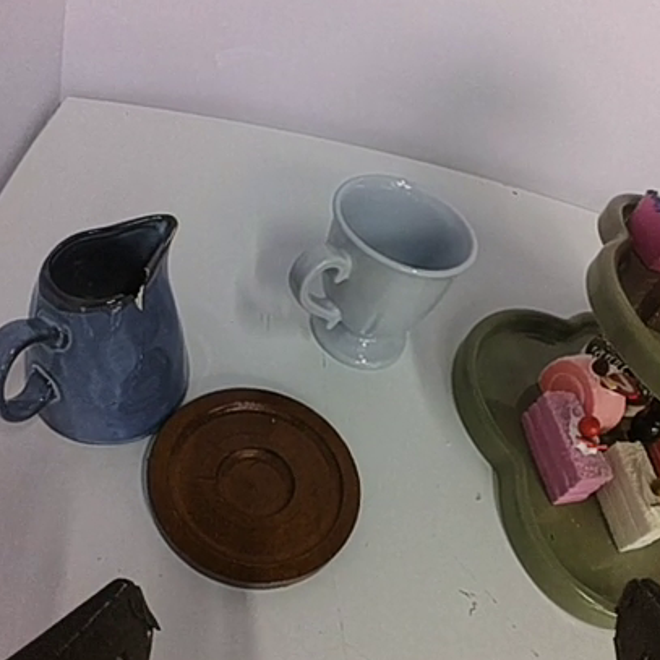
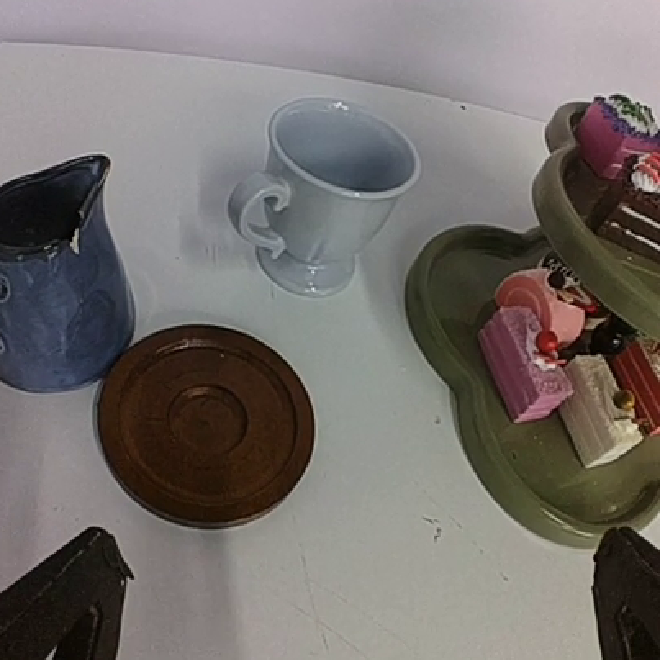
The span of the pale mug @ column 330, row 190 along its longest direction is 11.9 cm.
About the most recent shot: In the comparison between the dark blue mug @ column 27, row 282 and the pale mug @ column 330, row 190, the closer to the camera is the dark blue mug.
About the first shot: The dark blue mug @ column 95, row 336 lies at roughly 21.6 cm from the camera.
